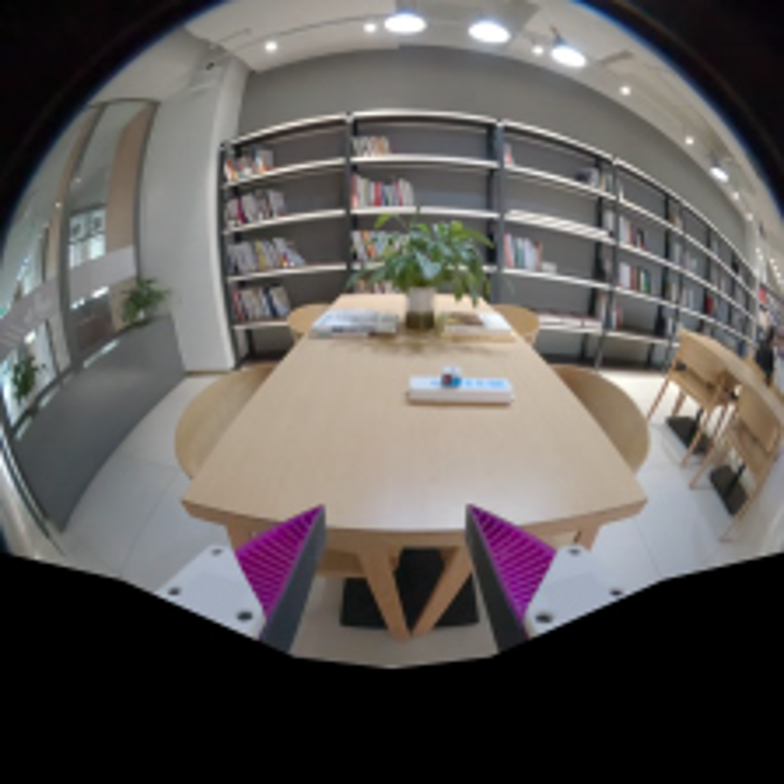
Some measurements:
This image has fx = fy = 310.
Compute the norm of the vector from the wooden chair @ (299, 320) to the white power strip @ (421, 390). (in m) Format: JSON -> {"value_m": 0.812}
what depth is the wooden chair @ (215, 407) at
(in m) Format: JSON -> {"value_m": 0.669}
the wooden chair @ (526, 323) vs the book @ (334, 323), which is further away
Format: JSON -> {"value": "wooden chair"}
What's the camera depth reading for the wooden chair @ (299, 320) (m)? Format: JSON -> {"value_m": 1.182}
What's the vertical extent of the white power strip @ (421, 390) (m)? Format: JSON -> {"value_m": 0.030}
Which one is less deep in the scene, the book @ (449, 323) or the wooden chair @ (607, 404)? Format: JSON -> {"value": "wooden chair"}
